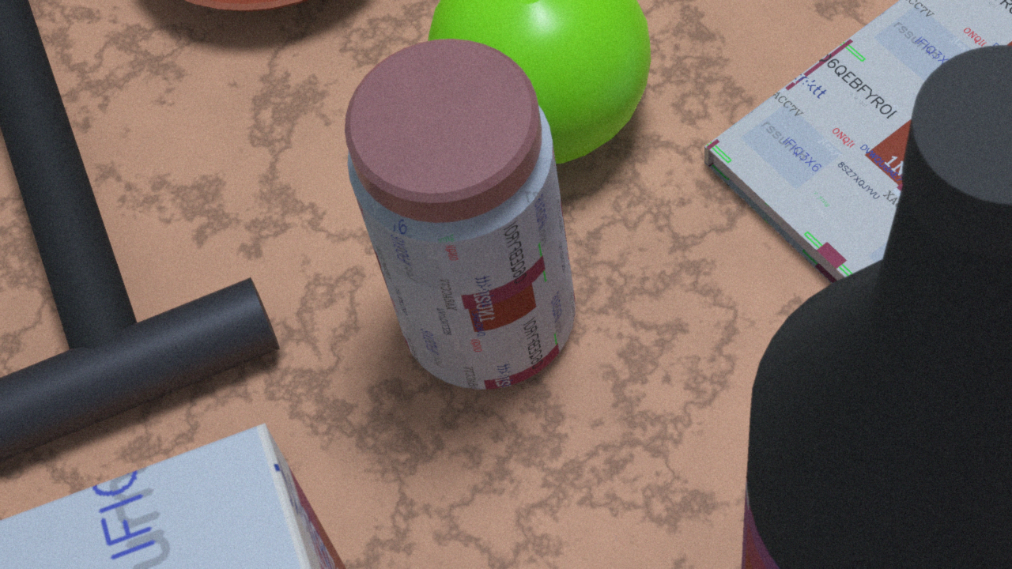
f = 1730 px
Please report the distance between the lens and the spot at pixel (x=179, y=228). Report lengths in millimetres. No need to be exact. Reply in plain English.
Somewhere near 637 mm.
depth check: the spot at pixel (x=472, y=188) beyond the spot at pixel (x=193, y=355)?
No.
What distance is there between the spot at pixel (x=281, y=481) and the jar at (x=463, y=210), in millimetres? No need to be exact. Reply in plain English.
My estimate is 154 mm.
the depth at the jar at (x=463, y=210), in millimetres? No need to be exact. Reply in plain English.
The camera is 488 mm from the jar at (x=463, y=210).
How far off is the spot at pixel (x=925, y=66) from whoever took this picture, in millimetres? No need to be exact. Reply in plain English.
622 mm from the camera.
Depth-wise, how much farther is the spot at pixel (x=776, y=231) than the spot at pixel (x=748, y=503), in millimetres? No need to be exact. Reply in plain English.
That's about 202 mm.
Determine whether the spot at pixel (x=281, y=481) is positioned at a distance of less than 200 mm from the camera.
No.
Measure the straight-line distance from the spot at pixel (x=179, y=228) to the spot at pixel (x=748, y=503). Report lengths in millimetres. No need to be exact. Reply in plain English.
About 298 mm.
